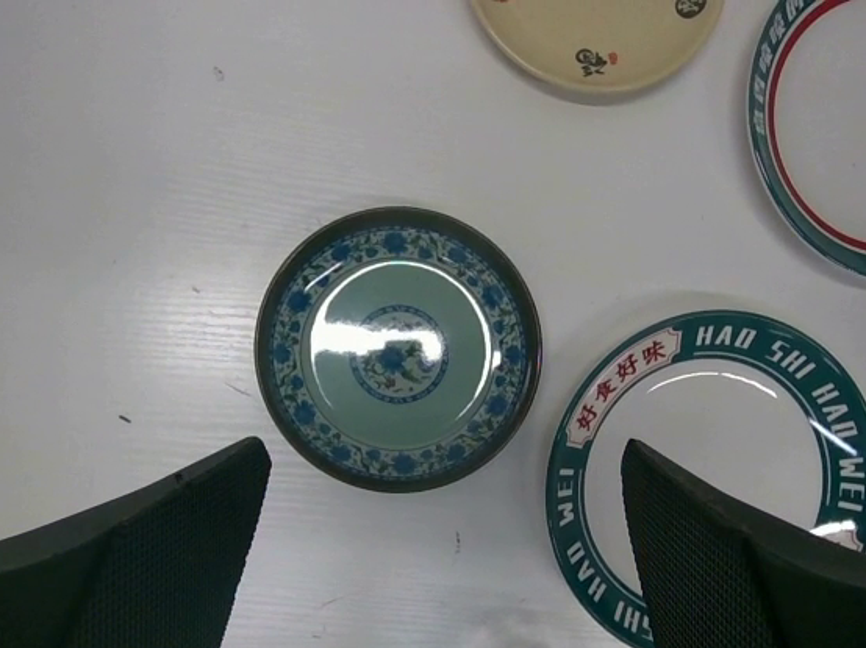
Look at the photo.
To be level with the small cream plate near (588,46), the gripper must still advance 278 mm.
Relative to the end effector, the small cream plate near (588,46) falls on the right.
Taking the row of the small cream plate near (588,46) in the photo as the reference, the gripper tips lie below it.
